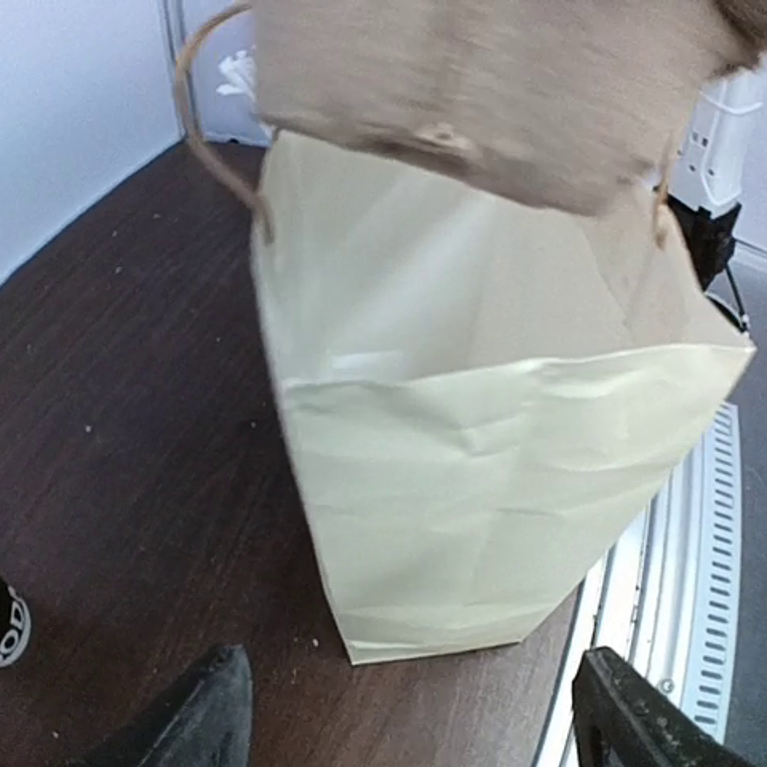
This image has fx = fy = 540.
Prompt: Estimate the sideways and vertical offset of the bag at column 540, row 103 from the gripper's line of sight.
Response: right 1.7 centimeters, up 9.7 centimeters

Prompt: What forward advance puts the fingertips level with the bag at column 540, row 103?
Response: 1.1 centimeters

